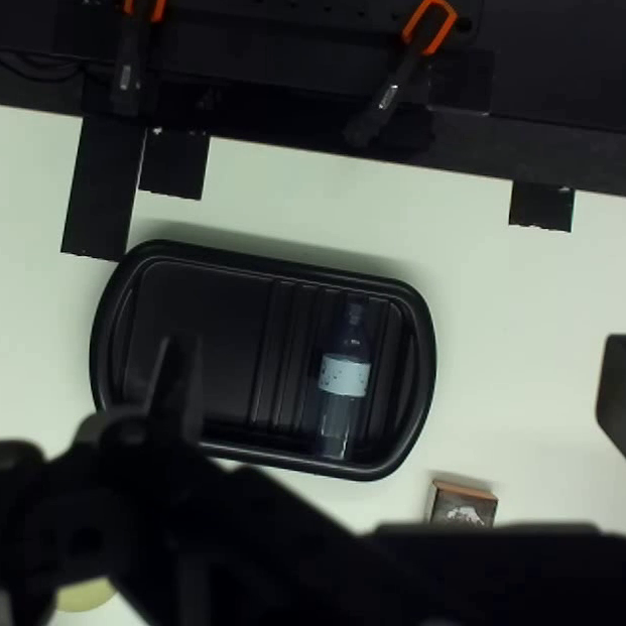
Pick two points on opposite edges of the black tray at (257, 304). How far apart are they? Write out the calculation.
Physical size ~ 25.9 cm
Edge pixels: (93, 331), (432, 389)
Size in pixels = sqrt((432 - 93)**2 + (389 - 331)**2) = 344 px
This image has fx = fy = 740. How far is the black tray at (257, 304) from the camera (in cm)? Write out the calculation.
Depth = focal length * physical size / size in pixels = 740 * 25.9 / 344 = 55.7 cm
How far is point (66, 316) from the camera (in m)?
0.584
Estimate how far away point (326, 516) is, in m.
0.092
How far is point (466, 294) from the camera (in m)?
0.582
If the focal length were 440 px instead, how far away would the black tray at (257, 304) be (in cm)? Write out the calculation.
Depth = focal length * physical size / size in pixels = 440 * 25.9 / 344 = 33.1 cm
